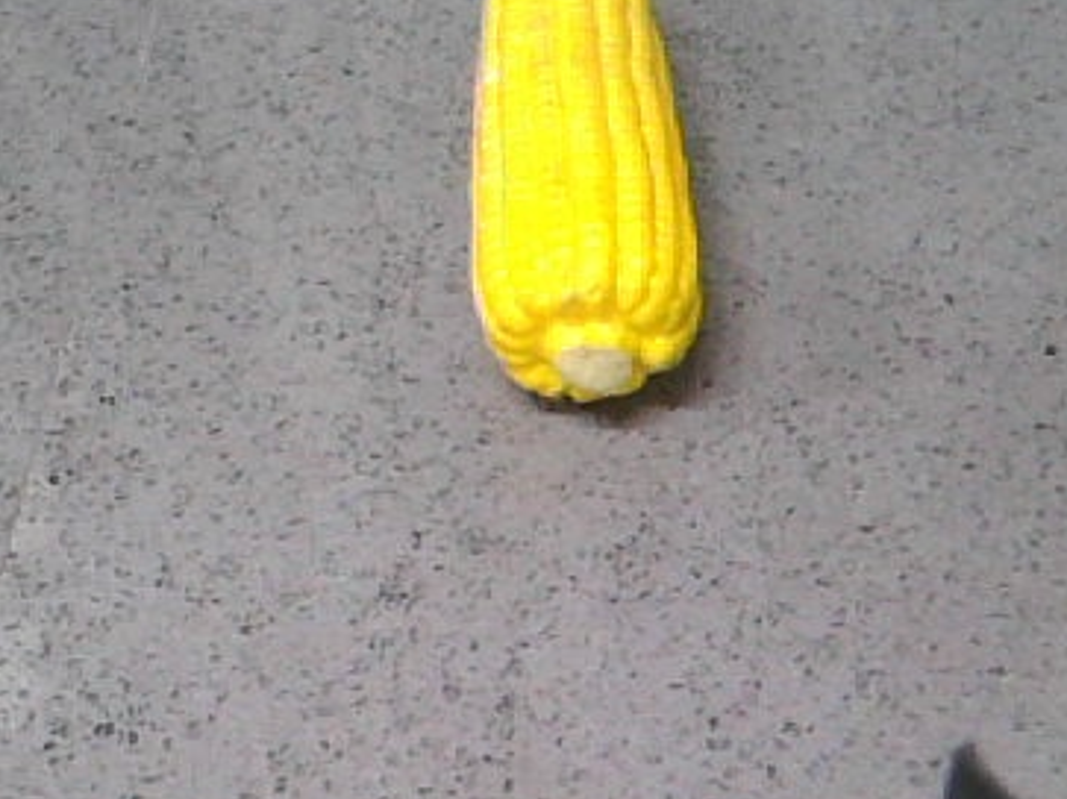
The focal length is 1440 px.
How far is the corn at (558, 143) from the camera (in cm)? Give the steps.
True size ≈ 5.0 cm
Edges: (471, 149), (682, 135)
Size in pixels = √((682 − 471)² + (149 − 135)²) = 211 px
Depth = focal length × true size / size in pixels = 1440 × 5.0 / 211 = 34.1 cm
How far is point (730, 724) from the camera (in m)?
0.290
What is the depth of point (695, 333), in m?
0.322
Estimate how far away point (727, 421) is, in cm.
33.7
